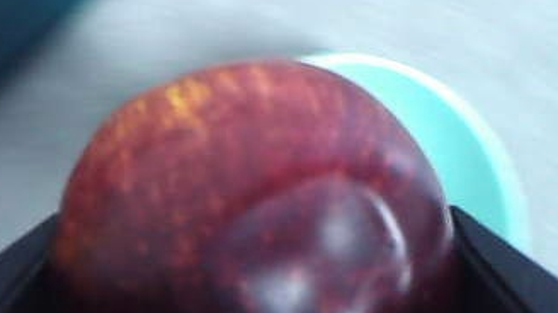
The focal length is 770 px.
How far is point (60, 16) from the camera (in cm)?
31.3
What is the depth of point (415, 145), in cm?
11.1
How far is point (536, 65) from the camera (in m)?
0.366
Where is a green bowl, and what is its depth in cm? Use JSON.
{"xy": [475, 148], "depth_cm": 29.0}
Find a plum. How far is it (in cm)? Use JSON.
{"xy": [256, 259], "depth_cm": 9.1}
